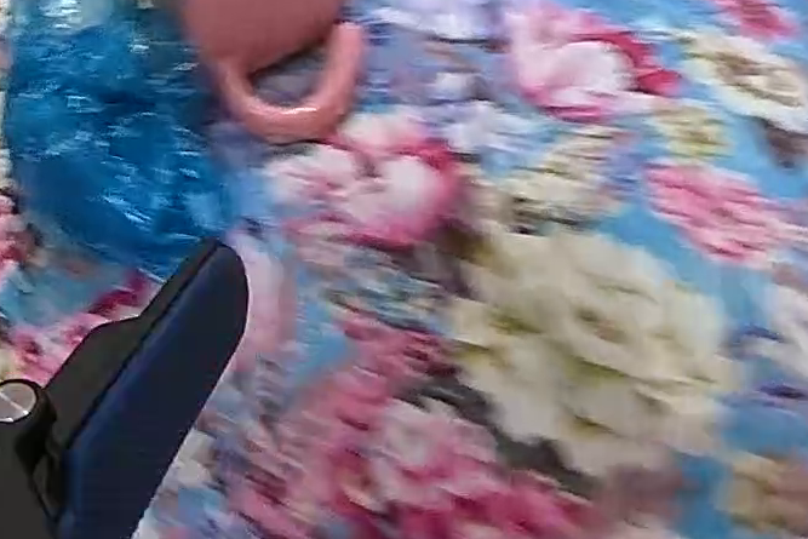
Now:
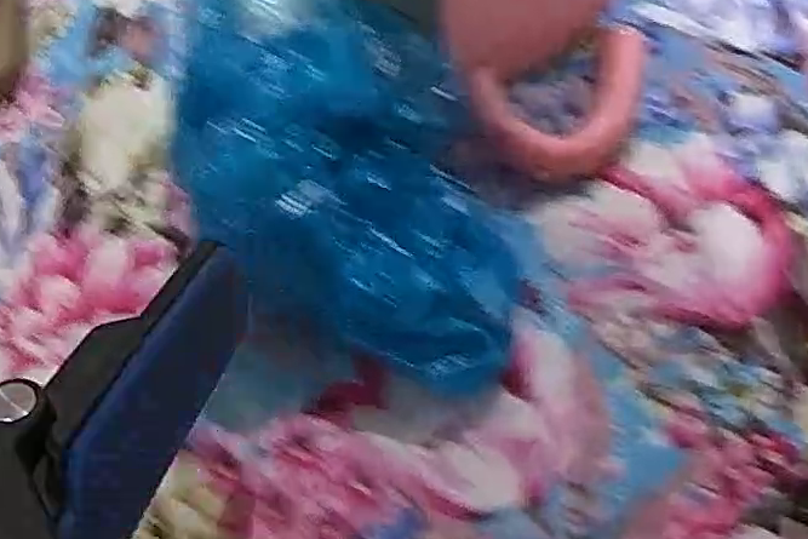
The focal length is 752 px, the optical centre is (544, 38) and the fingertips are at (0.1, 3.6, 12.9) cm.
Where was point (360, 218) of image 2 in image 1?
[118, 159]
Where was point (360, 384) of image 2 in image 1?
[127, 290]
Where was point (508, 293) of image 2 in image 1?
[223, 216]
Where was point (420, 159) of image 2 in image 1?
[167, 119]
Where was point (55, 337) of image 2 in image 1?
out of view
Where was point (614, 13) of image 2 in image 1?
[355, 16]
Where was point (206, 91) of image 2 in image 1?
[22, 72]
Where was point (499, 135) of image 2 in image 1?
[240, 109]
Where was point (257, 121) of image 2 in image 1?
[50, 93]
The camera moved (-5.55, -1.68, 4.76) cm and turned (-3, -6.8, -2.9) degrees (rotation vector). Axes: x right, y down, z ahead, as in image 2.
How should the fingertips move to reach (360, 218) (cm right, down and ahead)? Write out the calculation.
In image 1: (118, 159)
Lens distortion: too large to triangulate
Estimated depth: about 13.2 cm
Right of the camera: about -3.4 cm
Down from the camera: about 3.3 cm
Offset = (right, down, depth) - fingertips = (-3.4, 3.3, 13.2) - (0.1, 3.6, 12.9) = (-3.5, -0.3, 0.3) cm
Would closing now pinch that exact spot? maybe
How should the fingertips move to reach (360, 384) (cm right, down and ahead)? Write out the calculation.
In image 1: (127, 290)
Lens distortion: large, but it has little effect on this depth
Corrected for the turn = (127, 290) rotated by (3, 6.8, 2.9) degrees = (232, 217)
Parallax in y = 217 - 384 = -167 px
Pixels from centre = 217 - 38 = 179 px
Depth = (focal length * move down - pixels from centre * move ahead) / parallax = (752 * (-1.68) - 179 * 4.76) / (-167) = (-1263.36 - 852.04) / (-167) = -2115.4 / (-167) = 12.7 cm
Right of the camera: about -3.4 cm
Down from the camera: about 6.5 cm
Offset = (right, down, depth) - fingertips = (-3.4, 6.5, 12.7) - (0.1, 3.6, 12.9) = (-3.5, 2.9, -0.2) cm
Would closing now pinch that exact spot? no
